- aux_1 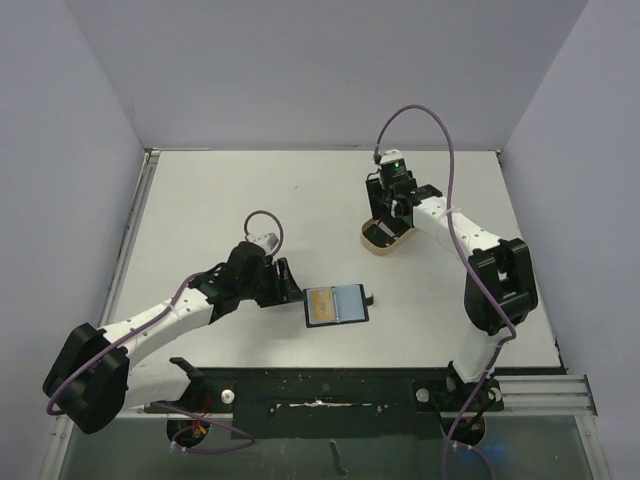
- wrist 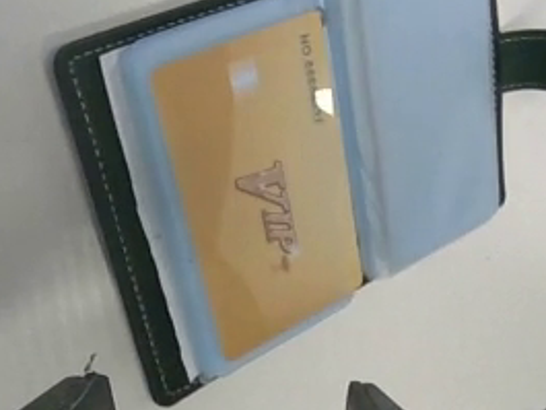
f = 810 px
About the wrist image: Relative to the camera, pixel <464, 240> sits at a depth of 0.302m.
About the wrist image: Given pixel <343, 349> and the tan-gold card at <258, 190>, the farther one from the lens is pixel <343, 349>.
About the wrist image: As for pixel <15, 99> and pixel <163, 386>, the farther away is pixel <163, 386>.
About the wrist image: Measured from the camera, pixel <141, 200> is 0.203m away.
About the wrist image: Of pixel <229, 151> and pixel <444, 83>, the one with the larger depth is pixel <444, 83>.
